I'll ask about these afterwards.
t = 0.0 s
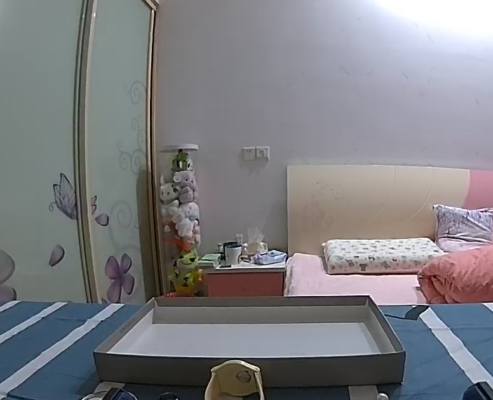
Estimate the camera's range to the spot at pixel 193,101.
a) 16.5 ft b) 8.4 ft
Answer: b)
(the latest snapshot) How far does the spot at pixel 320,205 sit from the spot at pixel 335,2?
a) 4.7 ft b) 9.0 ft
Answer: a)
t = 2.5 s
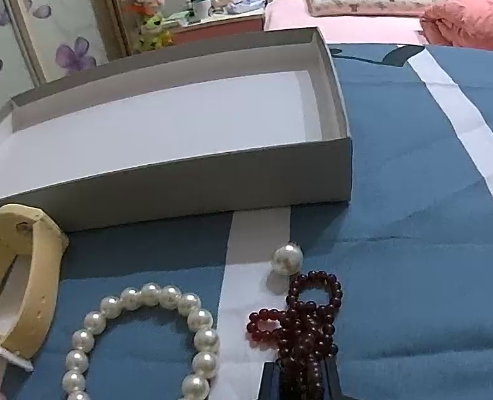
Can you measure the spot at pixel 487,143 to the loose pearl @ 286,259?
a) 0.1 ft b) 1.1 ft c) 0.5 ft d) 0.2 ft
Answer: c)
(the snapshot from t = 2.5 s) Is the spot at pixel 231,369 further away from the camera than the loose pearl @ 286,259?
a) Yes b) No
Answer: b)
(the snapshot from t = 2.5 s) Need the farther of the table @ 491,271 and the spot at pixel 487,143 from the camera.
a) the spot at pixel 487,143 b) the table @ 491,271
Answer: a)
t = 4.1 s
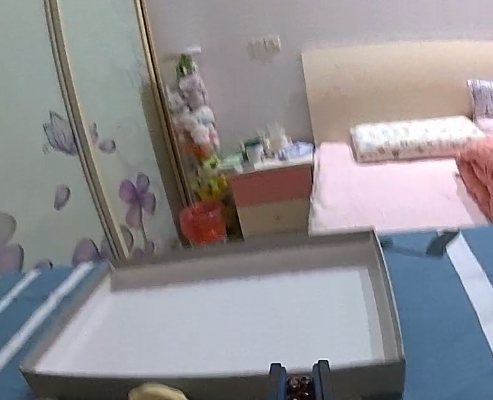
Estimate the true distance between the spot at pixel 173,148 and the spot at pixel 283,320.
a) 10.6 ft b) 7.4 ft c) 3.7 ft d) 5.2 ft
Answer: b)
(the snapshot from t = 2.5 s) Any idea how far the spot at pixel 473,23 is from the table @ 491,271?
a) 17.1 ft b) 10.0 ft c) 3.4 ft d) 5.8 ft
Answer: c)
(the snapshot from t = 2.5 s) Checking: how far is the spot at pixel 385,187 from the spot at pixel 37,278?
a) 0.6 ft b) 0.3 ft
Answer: a)
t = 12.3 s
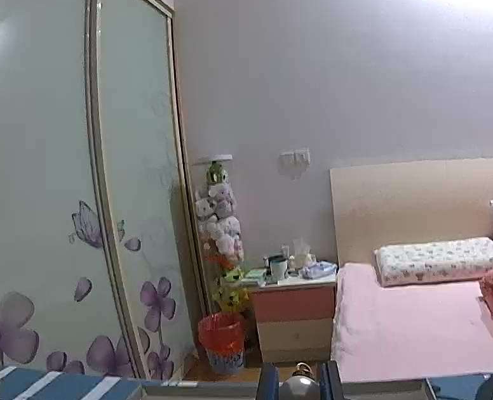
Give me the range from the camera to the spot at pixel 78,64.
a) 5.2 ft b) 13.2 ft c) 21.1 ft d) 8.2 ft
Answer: a)
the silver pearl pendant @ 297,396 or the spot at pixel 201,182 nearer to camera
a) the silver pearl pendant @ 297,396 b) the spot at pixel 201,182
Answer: a)
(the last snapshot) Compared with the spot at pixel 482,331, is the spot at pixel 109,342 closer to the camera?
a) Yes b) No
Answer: b)
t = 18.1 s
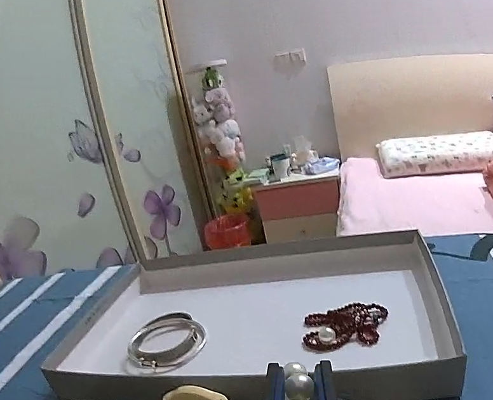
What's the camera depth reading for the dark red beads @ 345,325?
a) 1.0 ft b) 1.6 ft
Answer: a)
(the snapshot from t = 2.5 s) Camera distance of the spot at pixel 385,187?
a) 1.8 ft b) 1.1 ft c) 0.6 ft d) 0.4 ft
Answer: c)
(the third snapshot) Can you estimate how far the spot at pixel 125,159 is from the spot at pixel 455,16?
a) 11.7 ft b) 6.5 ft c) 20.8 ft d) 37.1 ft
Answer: b)
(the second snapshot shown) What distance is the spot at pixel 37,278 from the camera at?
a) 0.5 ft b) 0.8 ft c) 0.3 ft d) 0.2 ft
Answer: a)
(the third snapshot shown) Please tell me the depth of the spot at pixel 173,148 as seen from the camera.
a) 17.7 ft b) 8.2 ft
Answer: b)
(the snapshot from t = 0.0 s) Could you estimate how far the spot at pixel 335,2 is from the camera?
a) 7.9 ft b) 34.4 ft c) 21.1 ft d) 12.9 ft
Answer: a)
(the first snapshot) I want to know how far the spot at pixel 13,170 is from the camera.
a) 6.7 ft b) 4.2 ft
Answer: b)
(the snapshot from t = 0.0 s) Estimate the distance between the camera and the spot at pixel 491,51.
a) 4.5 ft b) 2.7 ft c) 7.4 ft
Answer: c)
